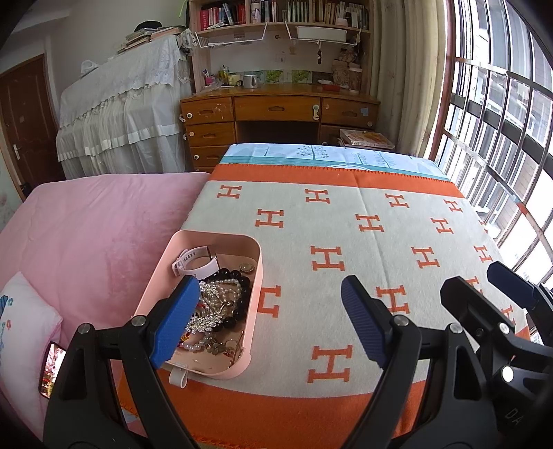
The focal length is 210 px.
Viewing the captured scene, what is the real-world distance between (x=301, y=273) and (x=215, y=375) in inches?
6.84

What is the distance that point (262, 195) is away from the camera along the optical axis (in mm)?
411

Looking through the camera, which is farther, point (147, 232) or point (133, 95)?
point (133, 95)

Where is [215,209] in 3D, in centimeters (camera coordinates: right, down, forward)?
(-10.3, -1.3, 38.4)

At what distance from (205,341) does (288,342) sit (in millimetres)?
94

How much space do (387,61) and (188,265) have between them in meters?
1.347

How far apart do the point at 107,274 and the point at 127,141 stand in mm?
1149

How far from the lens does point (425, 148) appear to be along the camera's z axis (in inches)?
25.95

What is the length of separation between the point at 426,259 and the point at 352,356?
20.3 cm

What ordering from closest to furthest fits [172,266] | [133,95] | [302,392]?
[302,392]
[172,266]
[133,95]

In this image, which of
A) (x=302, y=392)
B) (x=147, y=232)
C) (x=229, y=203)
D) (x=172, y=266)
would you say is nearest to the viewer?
(x=302, y=392)

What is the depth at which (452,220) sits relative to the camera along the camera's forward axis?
13.24 inches

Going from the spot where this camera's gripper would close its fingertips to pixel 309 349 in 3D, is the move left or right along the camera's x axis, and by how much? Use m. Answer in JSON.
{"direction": "right", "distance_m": 0.043}

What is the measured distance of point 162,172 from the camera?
131.5 cm

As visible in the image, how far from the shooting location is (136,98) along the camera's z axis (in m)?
1.031

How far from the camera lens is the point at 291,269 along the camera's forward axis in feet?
0.928

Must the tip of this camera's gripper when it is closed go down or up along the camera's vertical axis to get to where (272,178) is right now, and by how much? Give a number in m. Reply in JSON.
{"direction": "up", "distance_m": 0.117}

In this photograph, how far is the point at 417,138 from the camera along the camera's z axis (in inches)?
26.18

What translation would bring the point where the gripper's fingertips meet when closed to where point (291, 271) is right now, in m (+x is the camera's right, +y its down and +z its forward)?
(0.027, 0.040, 0.150)

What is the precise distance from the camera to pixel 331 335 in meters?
0.210

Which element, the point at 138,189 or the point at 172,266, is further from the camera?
the point at 138,189

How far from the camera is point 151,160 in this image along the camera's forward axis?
1266 mm

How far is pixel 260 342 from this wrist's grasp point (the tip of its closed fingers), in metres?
0.133

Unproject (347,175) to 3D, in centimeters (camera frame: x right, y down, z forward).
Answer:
(17.5, -9.5, 46.2)

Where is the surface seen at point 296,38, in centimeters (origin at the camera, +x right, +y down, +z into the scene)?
(15.4, -111.0, 97.0)

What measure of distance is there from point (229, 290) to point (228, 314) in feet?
0.110

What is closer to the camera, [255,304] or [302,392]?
[302,392]
